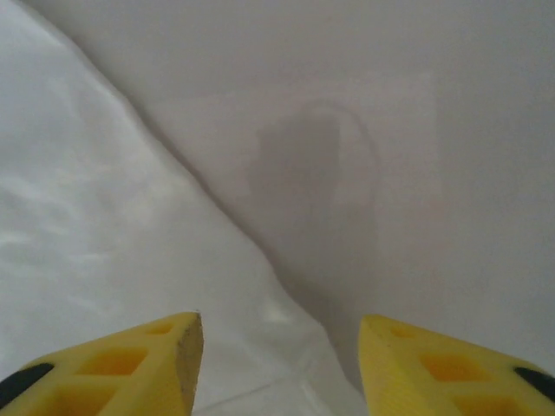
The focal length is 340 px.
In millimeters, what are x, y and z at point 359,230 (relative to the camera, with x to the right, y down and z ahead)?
(30, 8, 123)

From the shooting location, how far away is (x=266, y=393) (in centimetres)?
13.6

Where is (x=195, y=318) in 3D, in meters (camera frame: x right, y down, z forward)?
(-0.021, 0.028, 0.087)

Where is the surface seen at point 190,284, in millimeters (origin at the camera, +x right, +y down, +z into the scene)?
(-33, 29, 130)

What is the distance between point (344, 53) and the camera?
0.370ft

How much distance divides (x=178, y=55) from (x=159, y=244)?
6.8 centimetres

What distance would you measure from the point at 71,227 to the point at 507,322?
0.168 m

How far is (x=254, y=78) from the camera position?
4.56 inches

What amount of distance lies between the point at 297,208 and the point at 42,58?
104mm

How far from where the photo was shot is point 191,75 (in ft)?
0.383

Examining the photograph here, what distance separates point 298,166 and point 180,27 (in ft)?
0.203

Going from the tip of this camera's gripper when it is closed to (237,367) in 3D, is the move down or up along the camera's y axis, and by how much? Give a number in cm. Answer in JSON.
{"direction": "down", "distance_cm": 3.0}

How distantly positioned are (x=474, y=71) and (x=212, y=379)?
0.148 metres

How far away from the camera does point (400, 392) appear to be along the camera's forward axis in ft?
0.214

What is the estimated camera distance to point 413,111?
0.376 feet

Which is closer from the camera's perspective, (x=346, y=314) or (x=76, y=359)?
(x=76, y=359)

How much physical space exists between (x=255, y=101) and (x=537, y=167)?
9.9 centimetres

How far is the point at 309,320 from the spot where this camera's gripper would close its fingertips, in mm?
39

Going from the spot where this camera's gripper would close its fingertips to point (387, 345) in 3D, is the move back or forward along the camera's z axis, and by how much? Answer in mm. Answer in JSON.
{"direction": "back", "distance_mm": 21}

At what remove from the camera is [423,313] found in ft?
0.416

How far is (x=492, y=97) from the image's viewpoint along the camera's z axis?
11.2 centimetres

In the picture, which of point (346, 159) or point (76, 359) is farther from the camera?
point (346, 159)

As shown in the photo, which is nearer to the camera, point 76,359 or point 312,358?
point 76,359

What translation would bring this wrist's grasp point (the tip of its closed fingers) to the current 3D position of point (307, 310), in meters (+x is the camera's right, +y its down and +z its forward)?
(0.011, 0.005, 0.035)

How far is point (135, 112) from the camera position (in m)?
0.120
